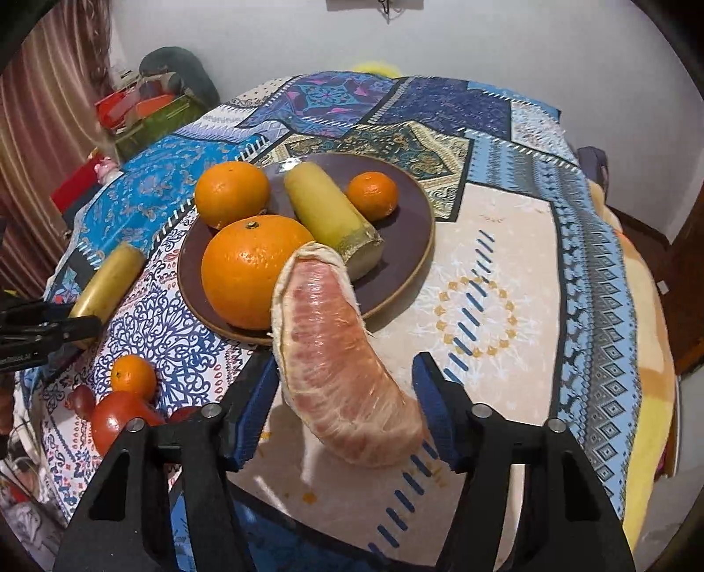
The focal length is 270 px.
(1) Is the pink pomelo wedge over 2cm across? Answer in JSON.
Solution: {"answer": true}
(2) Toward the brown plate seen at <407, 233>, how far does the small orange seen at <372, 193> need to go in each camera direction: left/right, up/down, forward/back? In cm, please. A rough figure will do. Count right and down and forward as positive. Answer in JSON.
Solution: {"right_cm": 2, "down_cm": 3, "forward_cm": 0}
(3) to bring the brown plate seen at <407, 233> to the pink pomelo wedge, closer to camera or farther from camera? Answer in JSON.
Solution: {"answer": "closer"}
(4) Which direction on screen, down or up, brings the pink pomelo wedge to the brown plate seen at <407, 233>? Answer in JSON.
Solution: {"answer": "up"}
